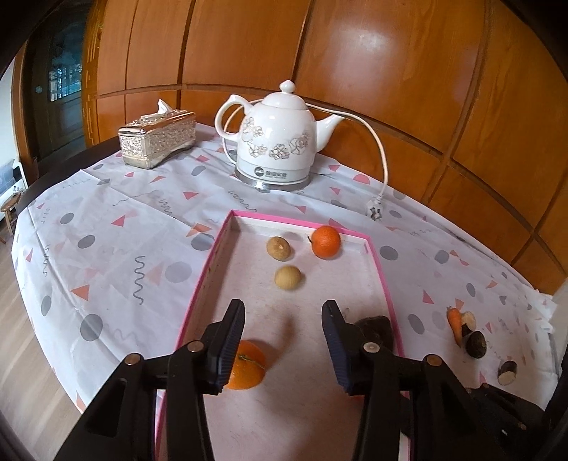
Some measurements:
Question: Can you tell how far pixel (419, 141) is from the camera?
[A] 361 mm [B] 1142 mm [C] 203 mm [D] 642 mm
Answer: [A]

Question: If I'm looking through this camera, how far away is pixel (352, 334)?
[A] 49 mm [B] 28 mm [C] 86 mm [D] 16 mm
Answer: [C]

Question: For my depth test, please say which of pixel (302, 131) and pixel (274, 393) is the farther object.
[A] pixel (274, 393) [B] pixel (302, 131)
Answer: [B]

Question: Calculate the distance from pixel (274, 393) to pixel (134, 232).
[A] 544 mm [B] 257 mm
Answer: [B]

Question: Find the distance between pixel (252, 121) and the camera.
[A] 653 mm [B] 316 mm
Answer: [B]

Question: I need to know if pixel (134, 232) is closer than 600 mm to the camera.
[A] No [B] Yes
Answer: [B]

